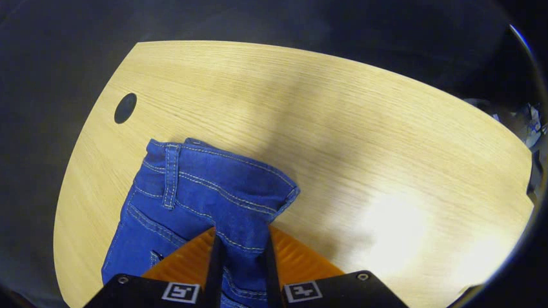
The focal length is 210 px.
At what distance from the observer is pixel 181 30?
31.1cm

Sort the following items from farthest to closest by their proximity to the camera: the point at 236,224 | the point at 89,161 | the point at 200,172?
the point at 89,161, the point at 200,172, the point at 236,224

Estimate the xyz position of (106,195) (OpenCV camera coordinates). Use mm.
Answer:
(-211, 66, 196)

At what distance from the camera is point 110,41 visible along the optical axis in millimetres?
217

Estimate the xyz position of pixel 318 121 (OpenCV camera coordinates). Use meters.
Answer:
(0.034, -0.027, 0.153)

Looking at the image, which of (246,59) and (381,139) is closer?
(381,139)

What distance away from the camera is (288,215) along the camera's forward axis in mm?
141

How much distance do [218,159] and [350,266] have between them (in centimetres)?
13.1

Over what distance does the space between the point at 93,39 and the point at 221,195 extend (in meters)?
0.350

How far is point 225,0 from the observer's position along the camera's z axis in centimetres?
29.7

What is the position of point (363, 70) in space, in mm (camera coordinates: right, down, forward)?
(81, -80, 154)

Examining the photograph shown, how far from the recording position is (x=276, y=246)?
10.9 centimetres

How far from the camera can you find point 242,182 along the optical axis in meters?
0.138

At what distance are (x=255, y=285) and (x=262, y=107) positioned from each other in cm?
15.3

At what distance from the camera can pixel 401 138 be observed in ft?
0.432

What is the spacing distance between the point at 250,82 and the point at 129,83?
0.216m

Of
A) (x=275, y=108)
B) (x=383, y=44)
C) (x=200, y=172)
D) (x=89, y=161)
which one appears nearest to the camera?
(x=200, y=172)

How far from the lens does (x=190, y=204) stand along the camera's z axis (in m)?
0.144

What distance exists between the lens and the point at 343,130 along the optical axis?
146 mm

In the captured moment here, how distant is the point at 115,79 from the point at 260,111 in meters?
0.301

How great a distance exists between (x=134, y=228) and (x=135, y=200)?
0.104 feet

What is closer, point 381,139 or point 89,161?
point 381,139

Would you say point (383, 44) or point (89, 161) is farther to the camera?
point (383, 44)
